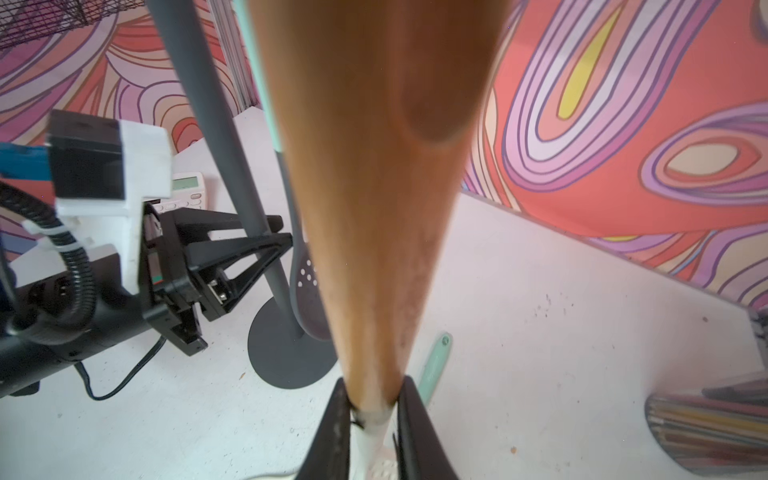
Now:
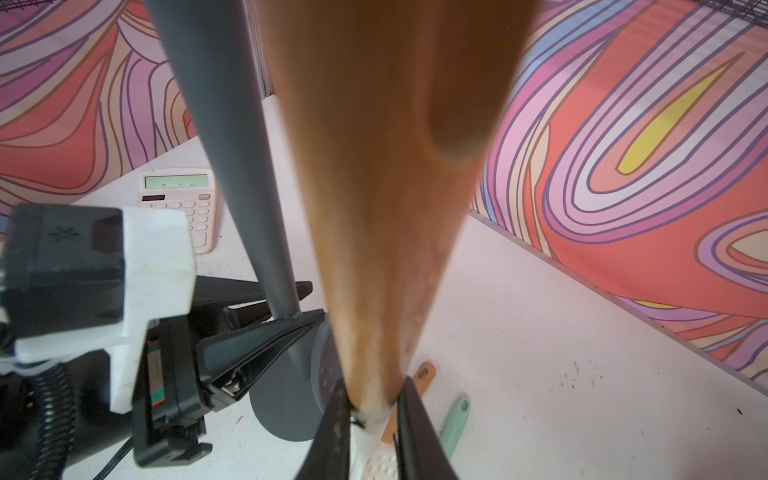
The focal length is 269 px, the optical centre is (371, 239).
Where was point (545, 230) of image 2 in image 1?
[510, 186]
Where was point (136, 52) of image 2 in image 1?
[124, 79]
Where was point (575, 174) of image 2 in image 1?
[524, 127]
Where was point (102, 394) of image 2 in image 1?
[115, 283]
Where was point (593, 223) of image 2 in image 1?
[549, 170]
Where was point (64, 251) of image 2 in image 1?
[81, 130]
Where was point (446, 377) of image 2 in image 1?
[428, 321]
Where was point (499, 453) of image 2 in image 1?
[481, 378]
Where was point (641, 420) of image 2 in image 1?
[612, 336]
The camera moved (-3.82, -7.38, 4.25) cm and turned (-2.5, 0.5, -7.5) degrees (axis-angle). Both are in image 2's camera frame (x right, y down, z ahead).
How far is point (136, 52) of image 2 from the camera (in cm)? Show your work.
In image 1: (124, 79)
Lens distortion: small, but non-square pixels can throw off triangulation
Estimated depth ≈ 46.9 cm
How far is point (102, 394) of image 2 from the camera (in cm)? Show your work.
In image 1: (115, 283)
Lens distortion: small, but non-square pixels can throw off triangulation
Estimated depth ≈ 13.1 cm
